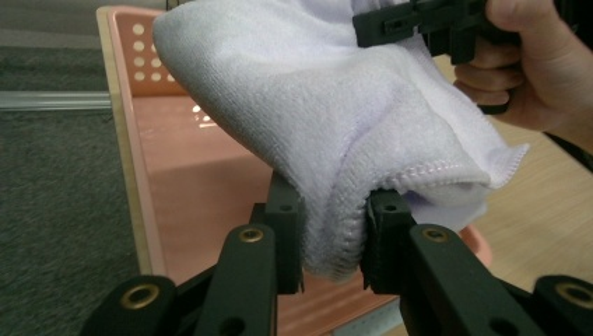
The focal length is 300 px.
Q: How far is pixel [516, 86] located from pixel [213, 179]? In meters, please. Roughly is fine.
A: 0.27 m
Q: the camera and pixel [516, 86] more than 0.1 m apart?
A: yep
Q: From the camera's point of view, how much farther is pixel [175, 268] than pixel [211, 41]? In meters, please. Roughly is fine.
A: 0.08 m
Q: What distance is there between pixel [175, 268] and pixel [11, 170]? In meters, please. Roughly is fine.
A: 0.97 m
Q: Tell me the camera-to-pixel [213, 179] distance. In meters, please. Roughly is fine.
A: 0.28 m
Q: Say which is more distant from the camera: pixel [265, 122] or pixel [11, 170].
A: pixel [11, 170]
